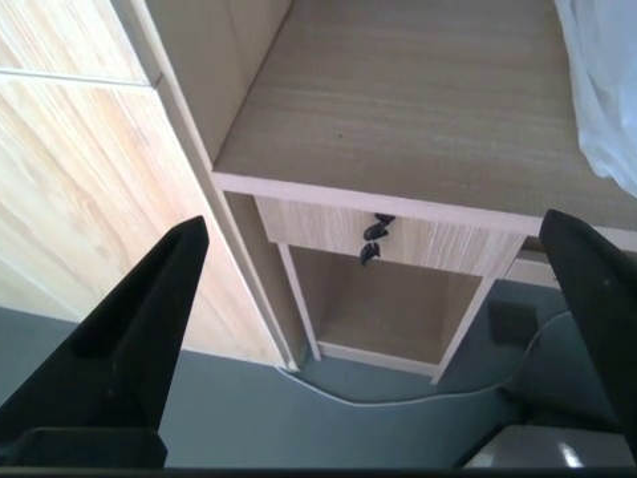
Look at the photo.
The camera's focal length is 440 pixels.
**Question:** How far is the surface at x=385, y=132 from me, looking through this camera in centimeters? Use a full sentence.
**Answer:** From the viewpoint of this photo, the surface at x=385, y=132 is 43.1 cm away.

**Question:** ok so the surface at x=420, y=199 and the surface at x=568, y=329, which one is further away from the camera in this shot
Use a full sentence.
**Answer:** As for the surface at x=420, y=199 and the surface at x=568, y=329, the farther away is the surface at x=568, y=329.

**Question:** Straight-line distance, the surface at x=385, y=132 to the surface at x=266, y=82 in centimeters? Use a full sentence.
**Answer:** The distance separating the surface at x=385, y=132 and the surface at x=266, y=82 is roughly 15.0 cm.

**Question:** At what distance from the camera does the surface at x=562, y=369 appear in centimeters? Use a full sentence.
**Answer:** The range from the camera to the surface at x=562, y=369 is 95.6 cm.

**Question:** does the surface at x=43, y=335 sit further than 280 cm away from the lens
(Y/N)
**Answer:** N

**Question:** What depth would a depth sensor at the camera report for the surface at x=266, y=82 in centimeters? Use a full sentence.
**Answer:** The z-distance from the camera to the surface at x=266, y=82 is 48.1 cm.

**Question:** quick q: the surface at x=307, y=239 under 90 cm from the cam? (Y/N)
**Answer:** Y

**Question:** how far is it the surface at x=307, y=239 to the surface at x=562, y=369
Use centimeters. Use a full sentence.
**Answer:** The surface at x=307, y=239 and the surface at x=562, y=369 sit about 78.1 cm from each other.

